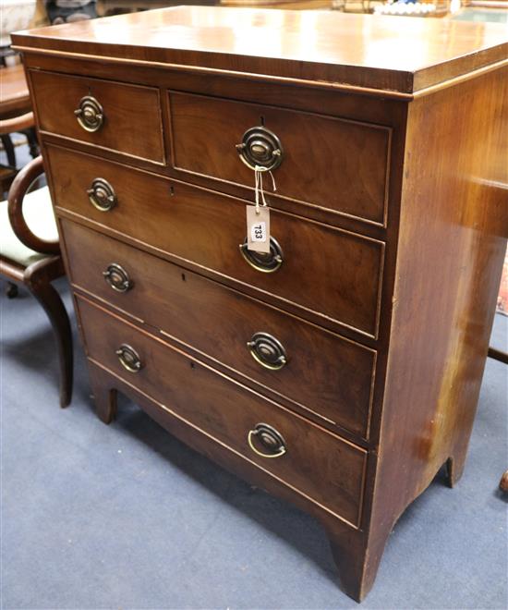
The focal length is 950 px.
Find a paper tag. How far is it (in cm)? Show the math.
Location: (258, 229)
Opposite edges: (255, 206), (259, 251)
Span in the image = √((259 − 255)² + (251 − 206)²) = 45 px
Physical span ≈ 8.5 cm
Distance = focal length × physical span ÷ span in the image = 950 × 8.5 ÷ 45 = 179.4 cm
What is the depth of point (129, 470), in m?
2.476
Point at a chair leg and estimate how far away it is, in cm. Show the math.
Location: (59, 334)
Opposite edges: (47, 283), (69, 402)
Span in the image = √((69 − 47)² + (402 − 283)²) = 121 px
Physical span ≈ 33.2 cm
Distance = focal length × physical span ÷ span in the image = 950 × 33.2 ÷ 121 = 260.7 cm
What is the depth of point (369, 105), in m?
1.533
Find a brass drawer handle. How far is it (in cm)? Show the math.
Location: (260, 149)
Opposite edges: (242, 138), (282, 161)
Span in the image = √((282 − 242)² + (161 − 138)²) = 46 px
Physical span ≈ 8.2 cm
Distance = focal length × physical span ÷ span in the image = 950 × 8.2 ÷ 46 = 169.3 cm
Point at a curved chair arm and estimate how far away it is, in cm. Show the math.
Location: (18, 209)
Opposite edges: (23, 167), (35, 250)
Span in the image = √((35 − 23)² + (250 − 167)²) = 84 px
Physical span ≈ 21.3 cm
Distance = focal length × physical span ÷ span in the image = 950 × 21.3 ÷ 84 = 240.9 cm
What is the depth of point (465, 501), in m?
2.328
